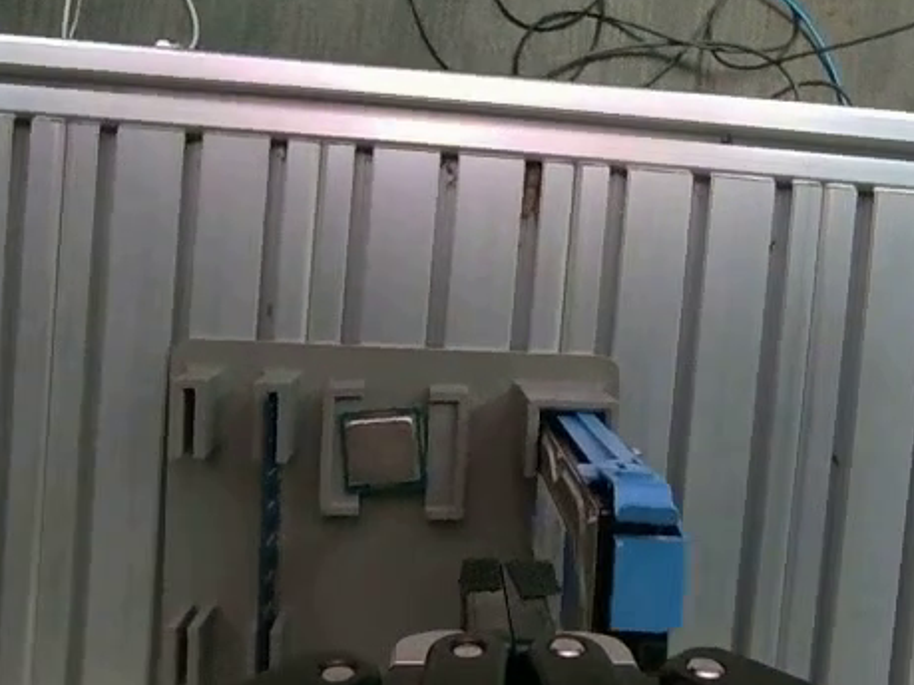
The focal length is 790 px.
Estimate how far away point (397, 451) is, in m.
0.353
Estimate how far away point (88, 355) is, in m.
0.372
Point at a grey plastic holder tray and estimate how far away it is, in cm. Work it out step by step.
Pixel: (369, 564)
Endpoints: (381, 657), (394, 348)
Apparent size = √((394 − 381)² + (657 − 348)²) = 309 px
Real size ≈ 14.5 cm
Depth = focal length × real size ÷ apparent size = 790 × 14.5 ÷ 309 = 37.1 cm
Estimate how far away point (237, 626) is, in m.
0.367
